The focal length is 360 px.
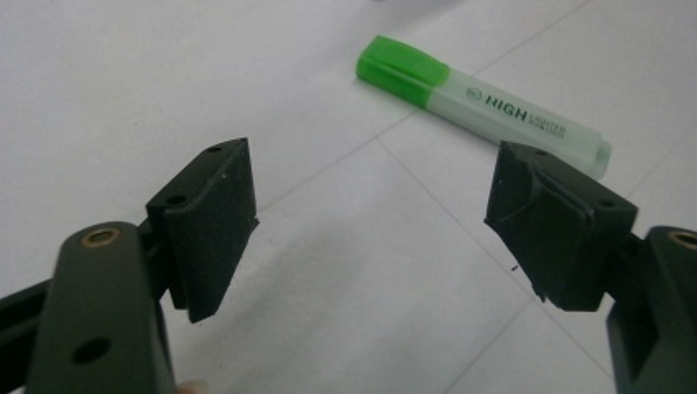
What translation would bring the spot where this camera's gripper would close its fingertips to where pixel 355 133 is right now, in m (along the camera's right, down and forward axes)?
(-0.001, -0.025, 0.056)

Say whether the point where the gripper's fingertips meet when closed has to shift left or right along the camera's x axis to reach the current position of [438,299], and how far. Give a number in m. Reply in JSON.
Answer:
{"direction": "right", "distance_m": 0.029}

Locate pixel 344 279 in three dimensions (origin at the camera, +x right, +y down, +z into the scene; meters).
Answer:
(-0.002, 0.031, 0.133)

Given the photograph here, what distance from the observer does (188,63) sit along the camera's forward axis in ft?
0.58

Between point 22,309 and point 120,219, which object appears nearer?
point 22,309

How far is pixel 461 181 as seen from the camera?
6.16 inches

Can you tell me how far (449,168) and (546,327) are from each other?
0.07 metres

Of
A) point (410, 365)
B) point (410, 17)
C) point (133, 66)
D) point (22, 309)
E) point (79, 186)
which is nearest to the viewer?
point (22, 309)

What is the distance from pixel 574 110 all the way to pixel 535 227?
0.12 metres

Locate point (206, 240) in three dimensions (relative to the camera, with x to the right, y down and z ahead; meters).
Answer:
(-0.031, 0.010, 0.079)

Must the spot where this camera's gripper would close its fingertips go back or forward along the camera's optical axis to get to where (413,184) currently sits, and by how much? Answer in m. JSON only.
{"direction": "forward", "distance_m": 0.046}

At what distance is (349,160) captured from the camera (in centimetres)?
15.7

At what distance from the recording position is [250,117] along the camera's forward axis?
0.538ft

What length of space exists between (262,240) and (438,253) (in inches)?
2.71

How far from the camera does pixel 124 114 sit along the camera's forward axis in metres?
0.16

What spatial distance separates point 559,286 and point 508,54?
15.7 centimetres

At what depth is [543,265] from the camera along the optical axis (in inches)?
3.39

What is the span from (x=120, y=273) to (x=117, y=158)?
0.356 feet

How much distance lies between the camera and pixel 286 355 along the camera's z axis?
0.12 meters

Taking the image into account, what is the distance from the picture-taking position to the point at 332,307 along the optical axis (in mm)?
128

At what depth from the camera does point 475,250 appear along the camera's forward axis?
143mm

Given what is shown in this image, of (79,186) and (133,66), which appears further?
(133,66)

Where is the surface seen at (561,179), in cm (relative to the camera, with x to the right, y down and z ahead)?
(4.9, -0.4, 8.3)

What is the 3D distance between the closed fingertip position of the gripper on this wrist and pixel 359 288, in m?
0.05

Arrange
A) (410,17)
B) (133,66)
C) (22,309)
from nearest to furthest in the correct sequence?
(22,309)
(133,66)
(410,17)

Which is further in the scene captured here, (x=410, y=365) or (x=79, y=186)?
(x=79, y=186)

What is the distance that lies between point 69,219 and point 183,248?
95mm
